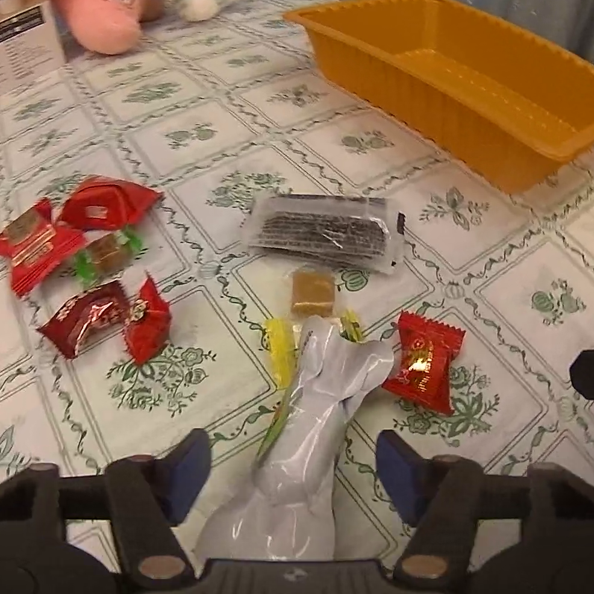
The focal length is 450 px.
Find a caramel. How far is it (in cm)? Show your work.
Pixel: (312, 298)
Edges: (291, 293), (336, 295)
Apparent size = sqrt((336 - 291)**2 + (295 - 293)**2) = 45 px
True size ~ 2.2 cm
Depth = focal length * true size / apparent size = 450 * 2.2 / 45 = 22.0 cm
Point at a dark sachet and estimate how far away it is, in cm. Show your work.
Pixel: (324, 235)
Edges: (244, 224), (403, 237)
Apparent size = sqrt((403 - 244)**2 + (237 - 224)**2) = 160 px
True size ~ 8.5 cm
Depth = focal length * true size / apparent size = 450 * 8.5 / 160 = 23.9 cm
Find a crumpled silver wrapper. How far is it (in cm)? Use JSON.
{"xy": [312, 418], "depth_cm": 17.0}
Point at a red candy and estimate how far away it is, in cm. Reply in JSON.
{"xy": [423, 361], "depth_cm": 19.0}
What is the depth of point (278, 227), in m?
0.231
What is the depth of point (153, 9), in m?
0.462
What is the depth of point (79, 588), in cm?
5.1
